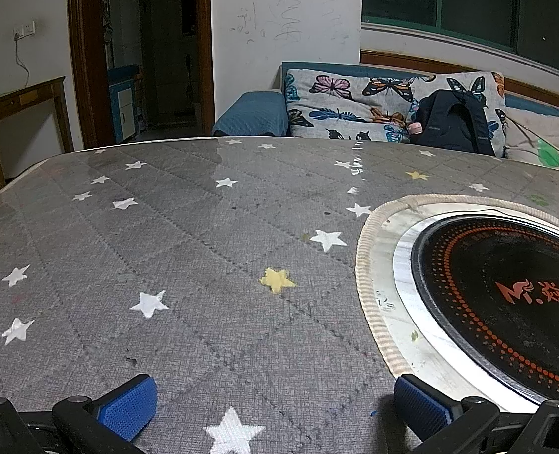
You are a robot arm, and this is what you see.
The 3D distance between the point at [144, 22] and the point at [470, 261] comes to 3.94 m.
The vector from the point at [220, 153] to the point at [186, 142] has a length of 0.08 m.
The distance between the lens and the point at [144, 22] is 3.19 m.
